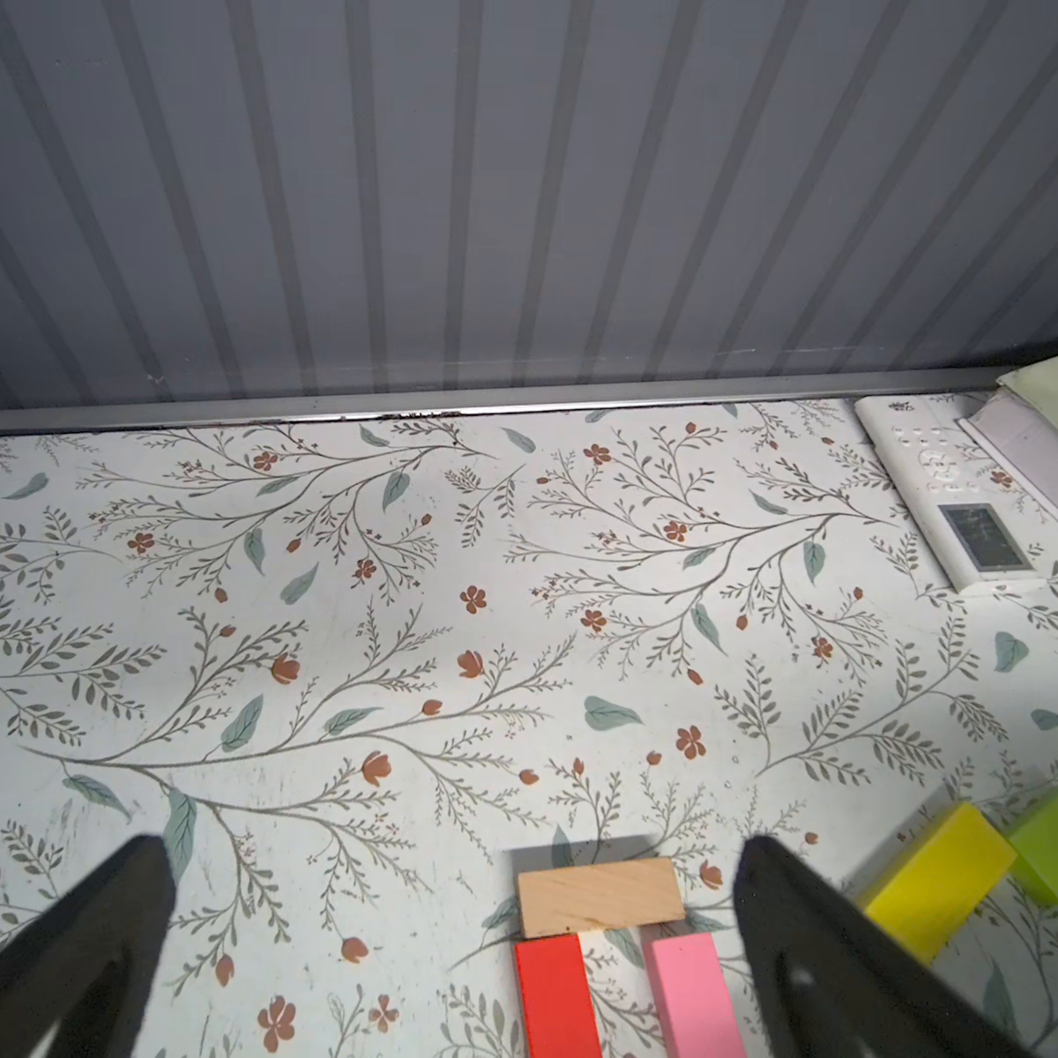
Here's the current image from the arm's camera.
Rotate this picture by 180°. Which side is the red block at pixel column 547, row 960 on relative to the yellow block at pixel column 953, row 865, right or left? right
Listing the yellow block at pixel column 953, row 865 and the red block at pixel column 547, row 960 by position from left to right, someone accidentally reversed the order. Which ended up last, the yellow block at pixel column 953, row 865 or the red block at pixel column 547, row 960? the red block
